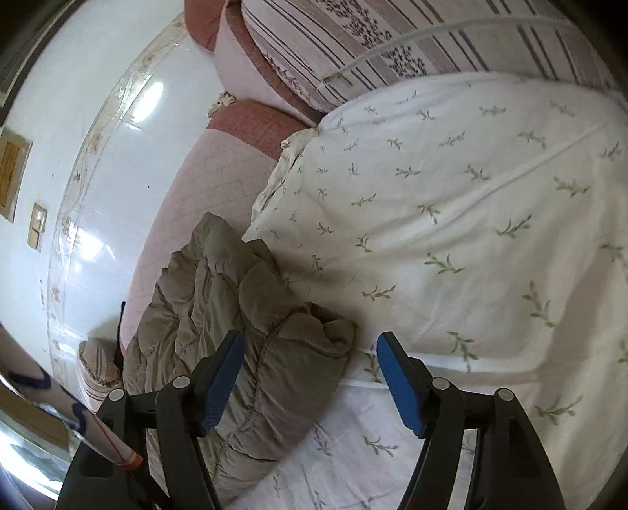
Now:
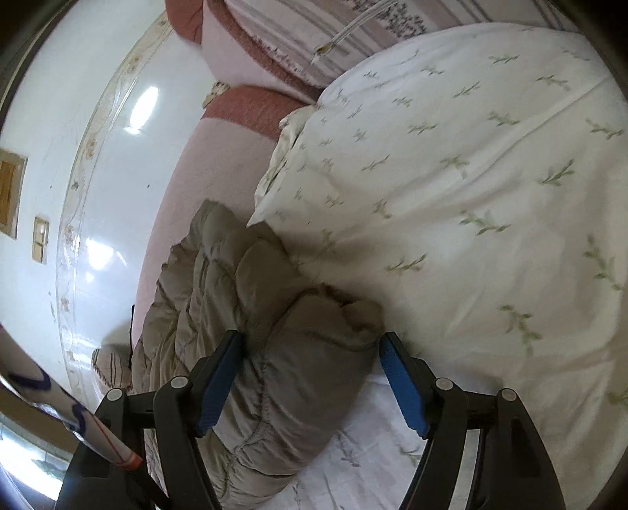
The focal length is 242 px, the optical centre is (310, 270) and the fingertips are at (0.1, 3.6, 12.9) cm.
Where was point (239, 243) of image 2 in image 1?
[243, 263]
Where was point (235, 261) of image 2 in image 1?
[238, 278]
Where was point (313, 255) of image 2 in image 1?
[302, 275]
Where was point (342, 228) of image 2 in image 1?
[329, 255]
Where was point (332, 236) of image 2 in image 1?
[320, 261]
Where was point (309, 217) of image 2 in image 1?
[301, 240]
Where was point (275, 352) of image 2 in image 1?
[270, 354]
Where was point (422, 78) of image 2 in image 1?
[416, 122]
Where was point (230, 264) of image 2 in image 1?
[233, 279]
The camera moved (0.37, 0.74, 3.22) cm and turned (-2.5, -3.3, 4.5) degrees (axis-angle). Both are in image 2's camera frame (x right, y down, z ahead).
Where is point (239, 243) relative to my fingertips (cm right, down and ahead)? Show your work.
Match in image 1: (243, 263)
Lens distortion: small
With the camera's turn undone = (243, 263) rotated by (2.5, 3.3, -4.5) degrees = (257, 257)
Parallax in x = 257 - 239 = 18 px
Pixels from centre = 257 - 310 = -53 px
Depth = (focal length × move right - pixels from centre × move ahead) / parallax = (242 × 0.37 - (-53) × 3.22) / 18 = (89.54 - (-170.66)) / 18 = 260.2 / 18 = 14.5 cm
Right of the camera = (x - centre x) × depth / focal length = (239 - 310) × 14.5 / 242 = -4.3 cm
Down from the camera = (y - centre y) × depth / focal length = (243 - 270) × 14.5 / 242 = -1.6 cm
From the fingertips = (right, down, depth) - fingertips = (-4.3, -1.6, 14.5) - (0.1, 3.6, 12.9) = (-4.4, -5.2, 1.6) cm
Between the fingers? no
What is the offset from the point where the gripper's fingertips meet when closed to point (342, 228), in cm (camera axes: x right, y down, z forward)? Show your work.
Match in image 1: (329, 255)
Lens distortion: small
With the camera's turn undone = (329, 255) rotated by (2.5, 3.3, -4.5) degrees = (342, 242)
Parallax in y = 242 - 228 = 14 px
Pixels from centre = 242 - 270 = -28 px
Depth = (focal length × move down - pixels from centre × move ahead) / parallax = (242 × 0.74 - (-28) × 3.22) / 14 = (179.08 - (-90.16)) / 14 = 269.24 / 14 = 19.2 cm
Right of the camera = (x - centre x) × depth / focal length = (342 - 310) × 19.2 / 242 = 2.5 cm
Down from the camera = (y - centre y) × depth / focal length = (228 - 270) × 19.2 / 242 = -3.3 cm
From the fingertips = (right, down, depth) - fingertips = (2.5, -3.3, 19.2) - (0.1, 3.6, 12.9) = (2.4, -6.9, 6.3) cm
Between the fingers? no
